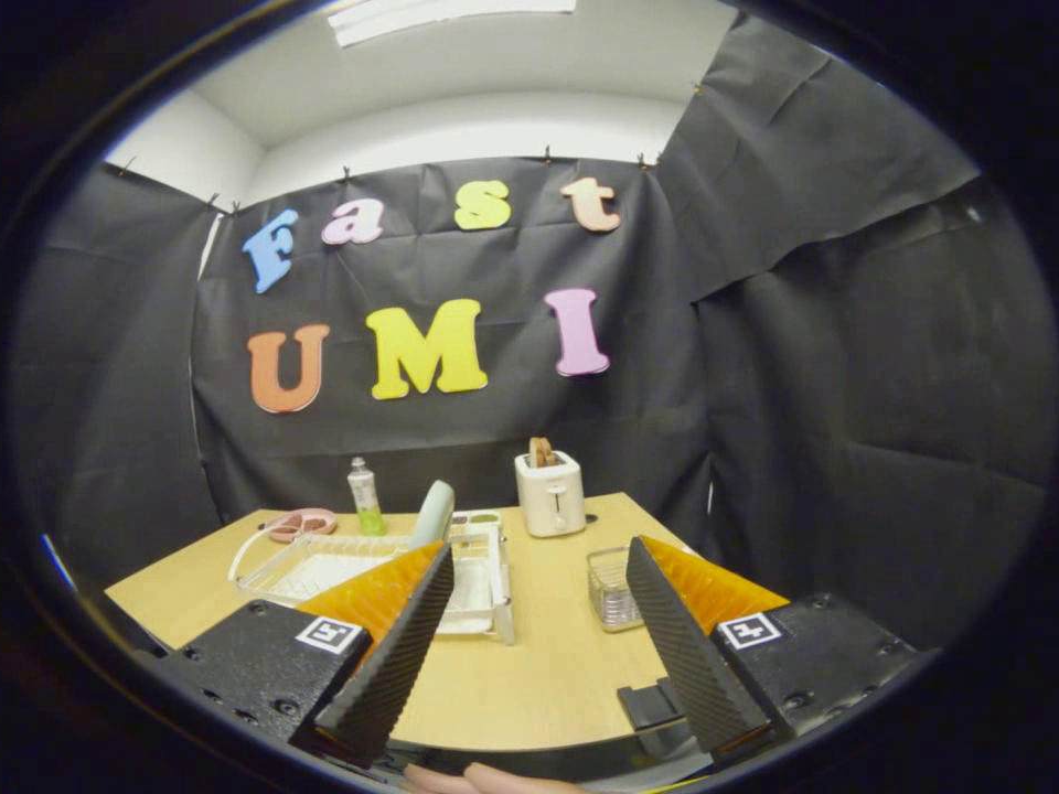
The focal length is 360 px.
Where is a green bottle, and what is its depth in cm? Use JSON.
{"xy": [366, 499], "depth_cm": 70.6}
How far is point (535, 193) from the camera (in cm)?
106.4
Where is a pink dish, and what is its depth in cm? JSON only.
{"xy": [302, 523], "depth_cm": 71.4}
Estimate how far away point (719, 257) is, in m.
0.869
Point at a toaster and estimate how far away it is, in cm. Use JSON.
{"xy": [551, 493], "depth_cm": 67.5}
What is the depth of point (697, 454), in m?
1.058
